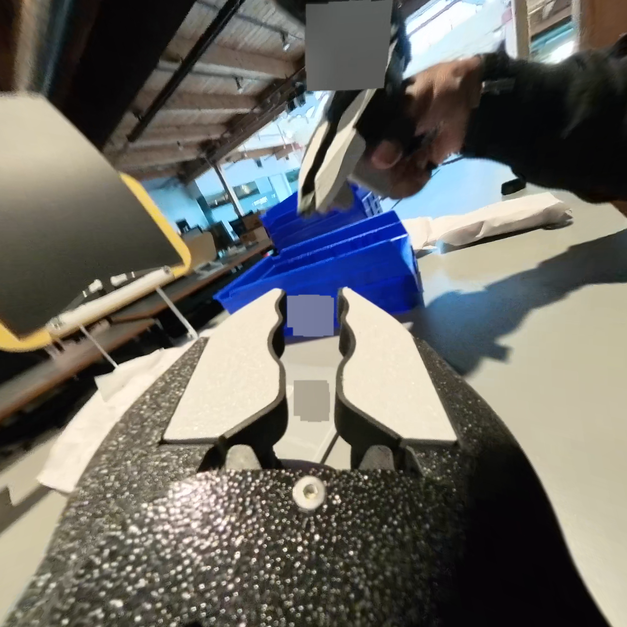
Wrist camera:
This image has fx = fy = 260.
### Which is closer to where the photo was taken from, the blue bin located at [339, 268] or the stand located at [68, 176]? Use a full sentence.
Depth-wise, of the blue bin located at [339, 268] and the stand located at [68, 176], the nearer is the blue bin.

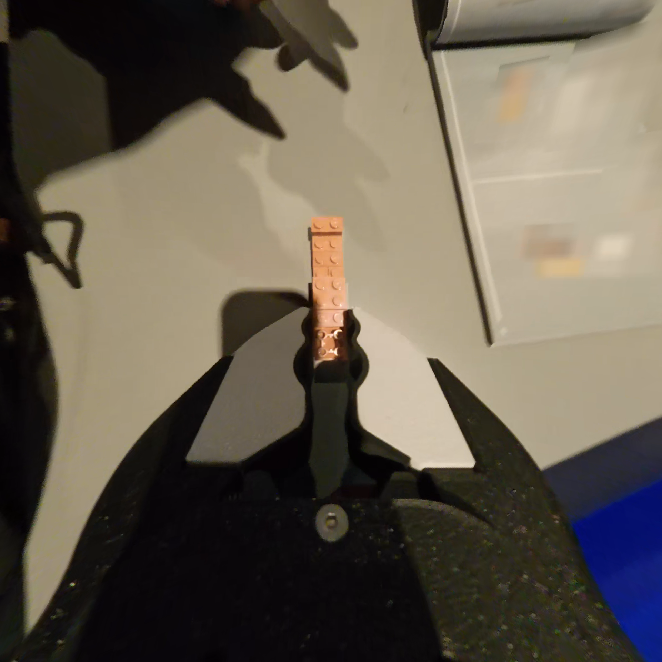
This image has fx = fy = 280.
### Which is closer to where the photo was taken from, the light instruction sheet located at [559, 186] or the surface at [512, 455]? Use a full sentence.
Depth-wise, of the light instruction sheet located at [559, 186] and the surface at [512, 455], the nearer is the surface at [512, 455].

